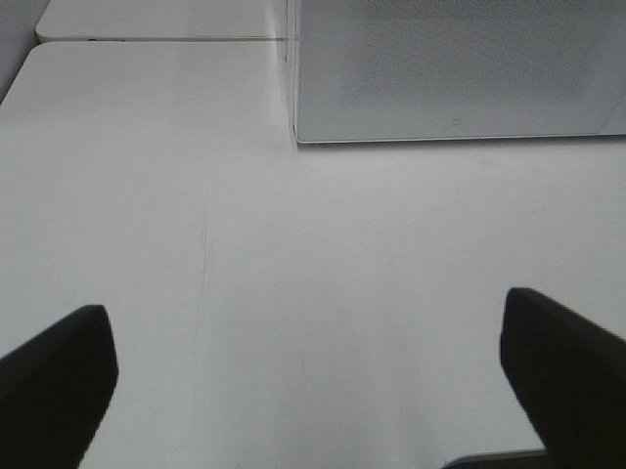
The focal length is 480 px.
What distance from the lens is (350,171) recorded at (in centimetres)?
50.7

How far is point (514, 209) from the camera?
0.477 metres

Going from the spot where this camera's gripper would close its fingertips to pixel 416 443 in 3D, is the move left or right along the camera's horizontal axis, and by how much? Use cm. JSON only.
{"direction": "right", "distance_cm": 7.2}

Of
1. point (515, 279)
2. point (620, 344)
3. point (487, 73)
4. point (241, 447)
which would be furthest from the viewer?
point (487, 73)

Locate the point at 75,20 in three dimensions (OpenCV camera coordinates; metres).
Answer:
(-0.336, -0.277, 0.697)

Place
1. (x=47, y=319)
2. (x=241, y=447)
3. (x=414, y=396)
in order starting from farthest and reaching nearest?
(x=47, y=319) > (x=414, y=396) > (x=241, y=447)

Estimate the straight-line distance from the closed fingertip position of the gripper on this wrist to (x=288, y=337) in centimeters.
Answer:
27.1

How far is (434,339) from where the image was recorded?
38.4cm

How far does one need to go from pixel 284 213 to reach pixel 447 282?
0.164 m

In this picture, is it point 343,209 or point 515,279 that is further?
point 343,209

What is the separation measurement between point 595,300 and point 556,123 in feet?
0.672

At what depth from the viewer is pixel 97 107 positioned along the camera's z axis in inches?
22.36

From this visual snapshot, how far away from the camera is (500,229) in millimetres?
460

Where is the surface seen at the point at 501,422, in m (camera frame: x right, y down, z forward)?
(0.134, 0.148, 0.344)

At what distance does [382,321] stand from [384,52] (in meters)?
0.239

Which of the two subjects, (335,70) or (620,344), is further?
(335,70)

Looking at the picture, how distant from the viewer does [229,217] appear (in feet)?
1.518

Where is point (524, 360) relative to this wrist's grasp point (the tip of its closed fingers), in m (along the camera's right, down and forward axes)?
(0.049, 0.002, -0.009)

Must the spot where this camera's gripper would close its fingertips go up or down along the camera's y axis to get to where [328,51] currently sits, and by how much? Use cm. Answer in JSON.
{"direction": "up", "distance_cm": 17.6}

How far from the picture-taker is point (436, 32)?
0.433 m

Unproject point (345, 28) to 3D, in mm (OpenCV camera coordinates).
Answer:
(30, -160, 421)

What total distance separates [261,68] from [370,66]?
22.4 cm

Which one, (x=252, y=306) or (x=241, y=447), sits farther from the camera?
(x=252, y=306)

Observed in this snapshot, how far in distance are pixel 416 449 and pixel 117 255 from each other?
0.950 ft

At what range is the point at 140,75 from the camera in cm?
61.2

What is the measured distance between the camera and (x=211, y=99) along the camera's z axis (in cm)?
58.5

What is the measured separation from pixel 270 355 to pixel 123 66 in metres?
0.442
